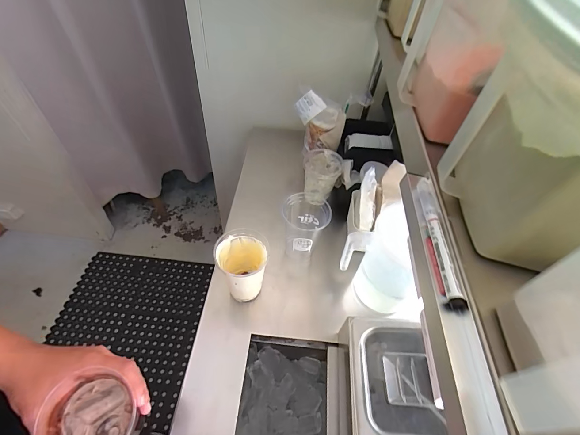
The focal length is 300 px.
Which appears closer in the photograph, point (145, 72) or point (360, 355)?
point (360, 355)

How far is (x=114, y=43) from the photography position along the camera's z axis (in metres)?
1.107

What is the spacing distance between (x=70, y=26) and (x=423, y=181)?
1.278m

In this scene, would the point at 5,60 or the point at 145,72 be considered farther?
the point at 145,72

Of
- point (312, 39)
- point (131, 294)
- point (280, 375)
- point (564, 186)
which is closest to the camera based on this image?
point (564, 186)

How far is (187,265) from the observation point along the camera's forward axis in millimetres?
1523

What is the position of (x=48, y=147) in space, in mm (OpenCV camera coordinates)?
(-916, -264, 1119)

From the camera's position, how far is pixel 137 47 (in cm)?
110.9

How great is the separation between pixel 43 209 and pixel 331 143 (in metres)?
1.467

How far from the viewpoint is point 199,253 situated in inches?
61.56

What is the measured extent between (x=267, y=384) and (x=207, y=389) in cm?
12.2

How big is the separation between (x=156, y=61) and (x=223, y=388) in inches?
44.55

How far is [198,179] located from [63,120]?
65.4 cm

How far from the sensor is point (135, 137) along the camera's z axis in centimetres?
140.7

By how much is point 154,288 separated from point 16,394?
1184 mm

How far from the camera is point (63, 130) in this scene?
1214mm

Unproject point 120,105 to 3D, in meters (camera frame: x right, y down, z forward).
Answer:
(-0.746, -0.491, 1.298)

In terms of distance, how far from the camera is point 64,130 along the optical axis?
1220 mm

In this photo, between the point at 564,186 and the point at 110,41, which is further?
the point at 110,41

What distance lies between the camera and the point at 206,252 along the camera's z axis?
157.3cm

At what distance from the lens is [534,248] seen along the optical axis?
0.787 feet

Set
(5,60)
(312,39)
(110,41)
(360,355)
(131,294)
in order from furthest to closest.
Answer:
1. (131,294)
2. (110,41)
3. (5,60)
4. (312,39)
5. (360,355)

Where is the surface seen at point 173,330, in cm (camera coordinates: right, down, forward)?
(-53.4, 52.0, 135.3)
